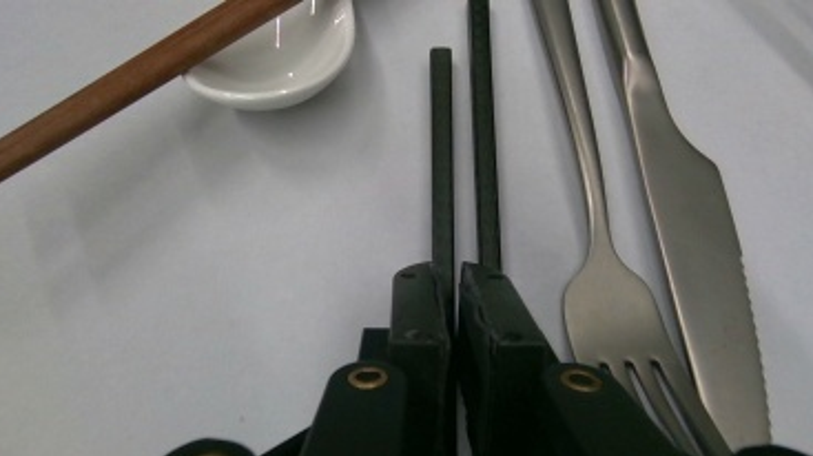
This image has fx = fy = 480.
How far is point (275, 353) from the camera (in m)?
0.111
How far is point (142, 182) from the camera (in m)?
0.128
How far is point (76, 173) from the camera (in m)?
0.129
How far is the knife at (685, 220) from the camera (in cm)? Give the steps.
True size ~ 1.9 cm
Edge pixels: (656, 228), (729, 209)
Apparent size = sqrt((729 - 656)**2 + (228 - 209)**2) = 75 px
Distance from the camera = focal length * true size / apparent size = 480 * 1.9 / 75 = 12.2 cm
